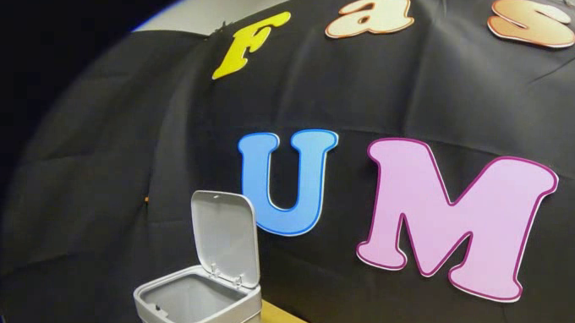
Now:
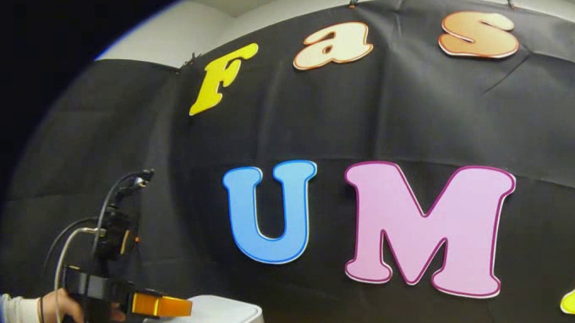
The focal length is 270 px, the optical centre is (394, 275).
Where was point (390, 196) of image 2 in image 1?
[415, 178]
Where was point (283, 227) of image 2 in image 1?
[296, 198]
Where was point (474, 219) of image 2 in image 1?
[506, 215]
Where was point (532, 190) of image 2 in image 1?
[574, 193]
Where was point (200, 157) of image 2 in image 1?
[218, 120]
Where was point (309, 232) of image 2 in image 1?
[323, 207]
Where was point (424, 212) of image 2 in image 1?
[452, 200]
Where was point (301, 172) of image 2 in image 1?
[321, 142]
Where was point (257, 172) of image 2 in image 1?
[274, 138]
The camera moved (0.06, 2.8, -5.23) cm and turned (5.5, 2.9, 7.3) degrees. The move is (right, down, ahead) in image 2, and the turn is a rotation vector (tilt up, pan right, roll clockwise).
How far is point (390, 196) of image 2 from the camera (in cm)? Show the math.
Match in image 1: (415, 178)
Lens distortion: too large to triangulate
Depth ≈ 55.9 cm
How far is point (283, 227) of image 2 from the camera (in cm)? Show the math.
Match in image 1: (296, 198)
Lens distortion: too large to triangulate
Depth ≈ 68.1 cm
